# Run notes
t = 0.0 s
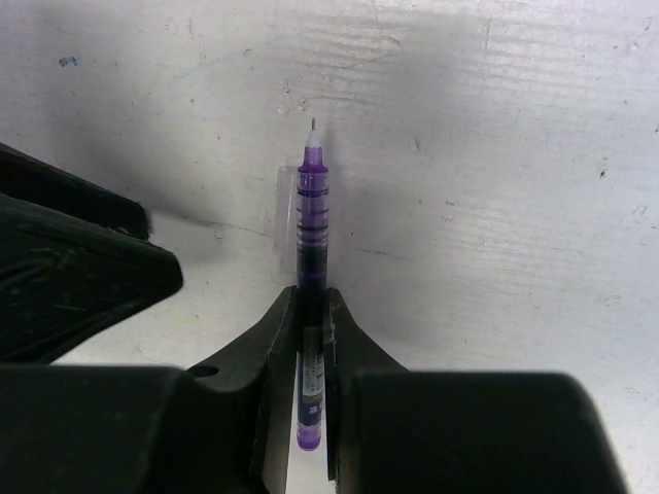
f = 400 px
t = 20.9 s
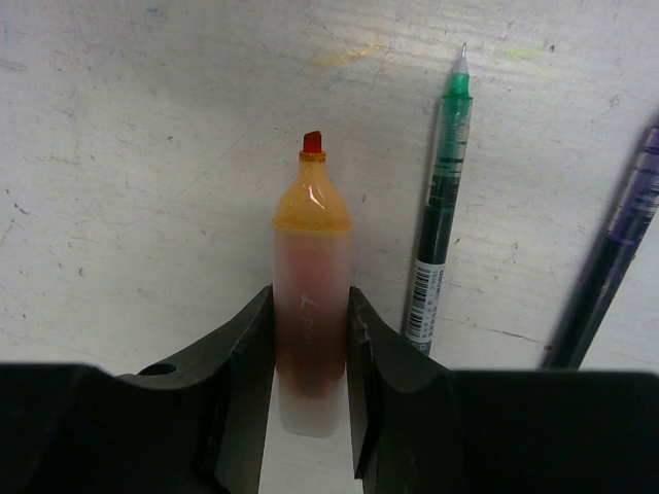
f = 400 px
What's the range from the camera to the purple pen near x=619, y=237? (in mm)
I'd estimate 121 mm.
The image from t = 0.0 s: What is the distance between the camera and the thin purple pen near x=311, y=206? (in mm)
120 mm or so.
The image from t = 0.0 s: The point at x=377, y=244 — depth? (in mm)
The camera is 139 mm from the point at x=377, y=244.
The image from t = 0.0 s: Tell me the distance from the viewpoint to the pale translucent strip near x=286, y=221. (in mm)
That's 143 mm.
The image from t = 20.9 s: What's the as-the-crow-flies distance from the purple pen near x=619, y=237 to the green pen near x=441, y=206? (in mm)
Best guess: 55 mm.
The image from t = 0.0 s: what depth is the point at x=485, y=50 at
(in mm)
111 mm, roughly.
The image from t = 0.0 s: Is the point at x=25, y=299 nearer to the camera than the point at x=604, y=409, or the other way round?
The point at x=25, y=299 is nearer.
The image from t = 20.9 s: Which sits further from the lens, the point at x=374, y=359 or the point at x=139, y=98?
I think the point at x=139, y=98.
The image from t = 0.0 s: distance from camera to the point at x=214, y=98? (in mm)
The depth is 132 mm.
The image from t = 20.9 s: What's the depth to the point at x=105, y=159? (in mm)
The point at x=105, y=159 sits about 147 mm away.
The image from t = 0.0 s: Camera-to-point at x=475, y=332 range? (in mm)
Close to 144 mm.
